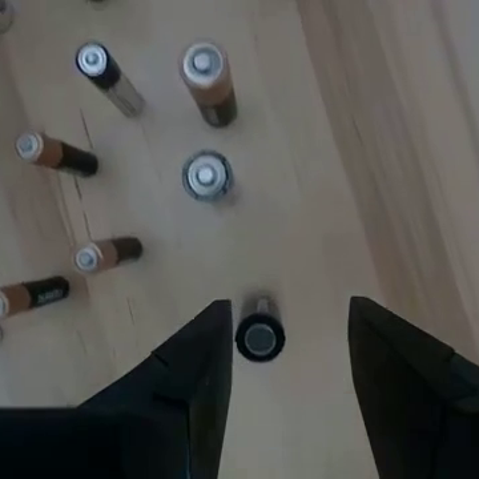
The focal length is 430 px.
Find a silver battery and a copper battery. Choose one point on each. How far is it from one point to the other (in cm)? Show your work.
Silver battery: at (208, 177), depth ≈ 11.8 cm
Copper battery: at (205, 68), depth ≈ 11.7 cm
Offset across the image ≈ 2.9 cm
Depth offset = 11.8 - 11.7 = 0.1 cm
Straight-line distance = √(offset across the image² + depth offset²) = √(2.9² + 0.1²) = 2.9 cm
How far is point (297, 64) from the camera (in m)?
0.164
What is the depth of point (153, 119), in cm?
16.7
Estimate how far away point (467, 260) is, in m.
0.163
